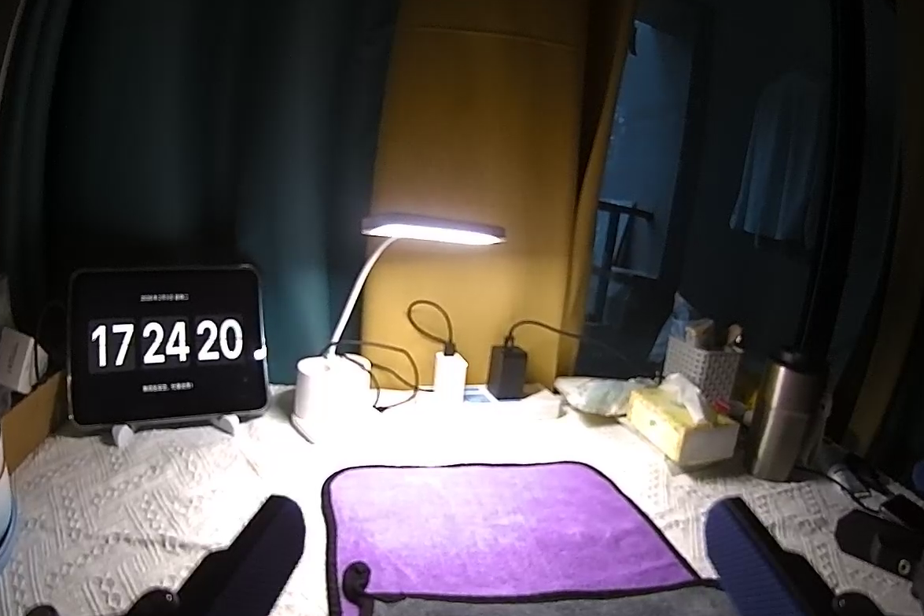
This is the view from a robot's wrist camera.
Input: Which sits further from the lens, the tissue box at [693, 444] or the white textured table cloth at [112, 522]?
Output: tissue box
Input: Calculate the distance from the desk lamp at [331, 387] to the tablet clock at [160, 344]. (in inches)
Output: 8.5
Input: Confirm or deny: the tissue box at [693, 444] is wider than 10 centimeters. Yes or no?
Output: no
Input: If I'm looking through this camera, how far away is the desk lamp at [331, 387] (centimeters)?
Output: 53.2
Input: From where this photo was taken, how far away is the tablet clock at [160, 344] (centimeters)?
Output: 45.2
